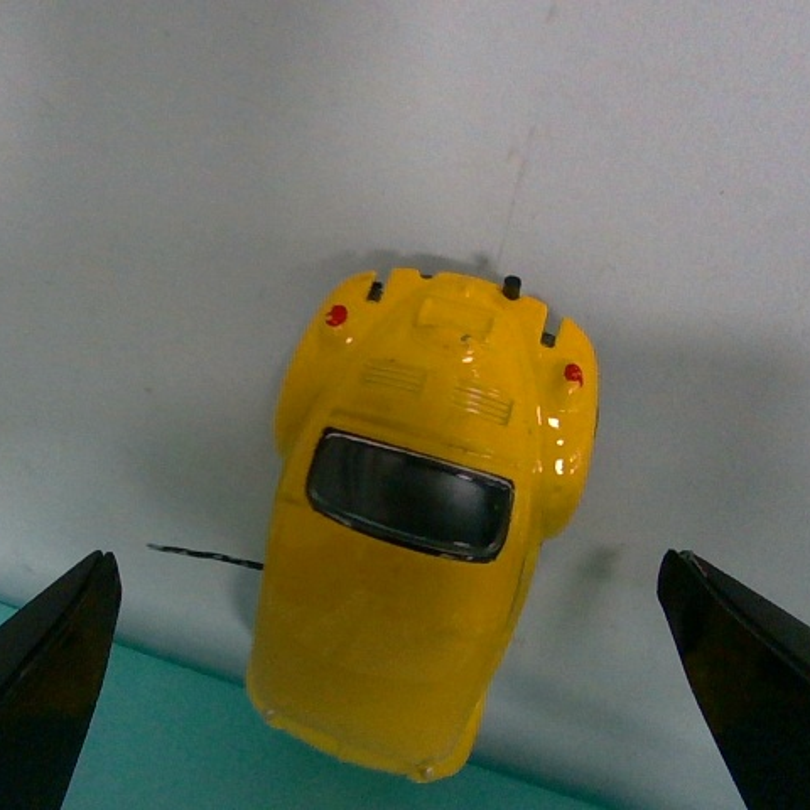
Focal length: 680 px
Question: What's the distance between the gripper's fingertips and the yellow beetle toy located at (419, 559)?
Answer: 0.6 in.

